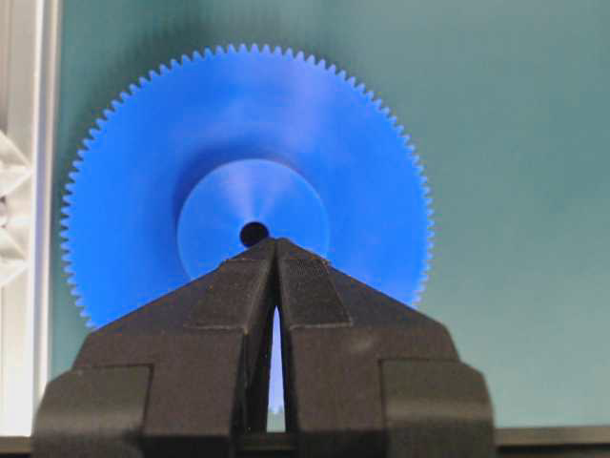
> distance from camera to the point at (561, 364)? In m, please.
0.300 m
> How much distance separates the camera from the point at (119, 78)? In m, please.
0.267 m
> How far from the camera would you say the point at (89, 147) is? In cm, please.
25.6 cm
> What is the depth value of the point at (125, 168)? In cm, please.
25.6 cm
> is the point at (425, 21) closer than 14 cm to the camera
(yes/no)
no
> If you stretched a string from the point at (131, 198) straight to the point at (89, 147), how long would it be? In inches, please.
1.1 in
